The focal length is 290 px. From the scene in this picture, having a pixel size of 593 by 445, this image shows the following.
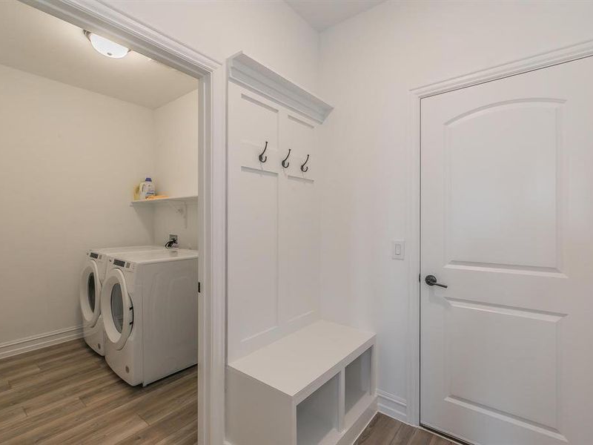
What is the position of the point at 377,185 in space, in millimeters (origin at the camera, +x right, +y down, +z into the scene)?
(541, -244, 1894)

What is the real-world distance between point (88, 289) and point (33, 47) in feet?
7.16

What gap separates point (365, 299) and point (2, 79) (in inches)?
148

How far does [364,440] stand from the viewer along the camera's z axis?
1624mm

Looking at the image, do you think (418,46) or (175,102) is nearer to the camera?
(418,46)

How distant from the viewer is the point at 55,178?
2989mm

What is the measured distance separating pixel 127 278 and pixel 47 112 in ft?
6.86

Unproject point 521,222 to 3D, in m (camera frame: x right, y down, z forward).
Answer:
(1.16, 0.00, 1.45)

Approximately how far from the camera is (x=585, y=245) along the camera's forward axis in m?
1.31

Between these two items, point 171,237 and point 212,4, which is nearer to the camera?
point 212,4

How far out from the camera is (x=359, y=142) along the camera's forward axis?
1.98 meters

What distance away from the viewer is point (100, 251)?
2.87m

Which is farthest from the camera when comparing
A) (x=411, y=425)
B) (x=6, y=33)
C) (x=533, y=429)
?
(x=6, y=33)

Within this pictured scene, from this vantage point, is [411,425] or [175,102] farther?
[175,102]

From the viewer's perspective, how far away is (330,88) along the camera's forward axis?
7.04 ft

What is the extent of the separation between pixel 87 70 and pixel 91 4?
2.20 meters

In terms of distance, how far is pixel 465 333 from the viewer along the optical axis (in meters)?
1.60

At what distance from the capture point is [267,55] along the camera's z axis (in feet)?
5.85

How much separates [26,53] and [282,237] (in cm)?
278

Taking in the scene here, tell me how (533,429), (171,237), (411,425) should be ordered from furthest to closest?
(171,237)
(411,425)
(533,429)

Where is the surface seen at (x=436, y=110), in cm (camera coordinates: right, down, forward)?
(84, -67, 170)

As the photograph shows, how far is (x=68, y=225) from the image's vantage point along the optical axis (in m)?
3.06

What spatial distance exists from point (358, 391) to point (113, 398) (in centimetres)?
174
